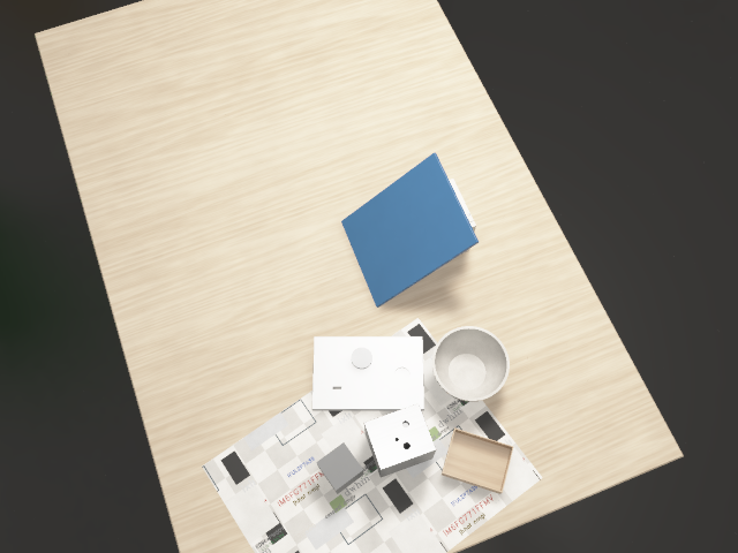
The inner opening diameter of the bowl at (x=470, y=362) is 102 mm.
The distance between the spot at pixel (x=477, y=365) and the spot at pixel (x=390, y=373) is 132 mm.
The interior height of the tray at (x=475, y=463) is 18 mm.
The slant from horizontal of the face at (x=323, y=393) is 0 deg.
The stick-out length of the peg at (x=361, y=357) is 7 mm.
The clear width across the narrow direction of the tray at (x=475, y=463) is 63 mm.
